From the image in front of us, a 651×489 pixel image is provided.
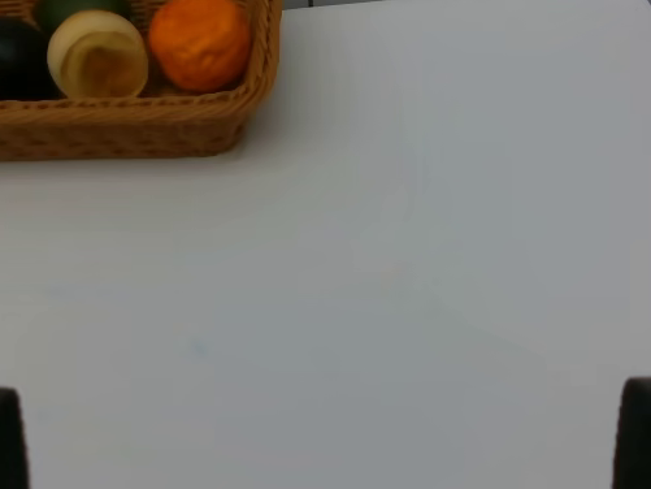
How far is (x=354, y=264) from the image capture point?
0.481 m

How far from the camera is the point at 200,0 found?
56.4 centimetres

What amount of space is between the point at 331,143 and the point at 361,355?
17.8 cm

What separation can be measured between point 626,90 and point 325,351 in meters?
0.310

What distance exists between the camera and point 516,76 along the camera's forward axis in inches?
23.48

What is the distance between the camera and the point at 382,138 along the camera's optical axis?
556 millimetres

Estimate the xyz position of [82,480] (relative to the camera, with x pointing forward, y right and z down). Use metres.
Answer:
(0.396, -0.122, 0.119)

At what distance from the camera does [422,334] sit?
1.461ft

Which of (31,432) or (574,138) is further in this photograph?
(574,138)

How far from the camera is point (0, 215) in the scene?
51.8cm

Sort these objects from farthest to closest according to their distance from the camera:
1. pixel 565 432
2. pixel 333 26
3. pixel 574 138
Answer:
pixel 333 26, pixel 574 138, pixel 565 432

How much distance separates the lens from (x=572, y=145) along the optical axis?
1.780ft

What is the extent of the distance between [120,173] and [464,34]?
0.975 ft

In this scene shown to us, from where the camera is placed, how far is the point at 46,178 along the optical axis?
0.540m

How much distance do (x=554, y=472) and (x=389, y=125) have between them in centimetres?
27.0

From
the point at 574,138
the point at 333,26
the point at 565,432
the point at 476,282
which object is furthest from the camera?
the point at 333,26

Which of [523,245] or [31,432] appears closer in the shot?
[31,432]

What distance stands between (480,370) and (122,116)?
26.1cm

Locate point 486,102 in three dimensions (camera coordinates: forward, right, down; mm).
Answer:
(578, 118, -104)

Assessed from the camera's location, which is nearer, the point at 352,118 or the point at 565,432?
the point at 565,432

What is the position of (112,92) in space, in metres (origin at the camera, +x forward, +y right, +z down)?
(0.555, -0.153, -0.109)

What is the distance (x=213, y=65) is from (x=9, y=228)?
0.587ft

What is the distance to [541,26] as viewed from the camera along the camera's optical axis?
2.090 feet
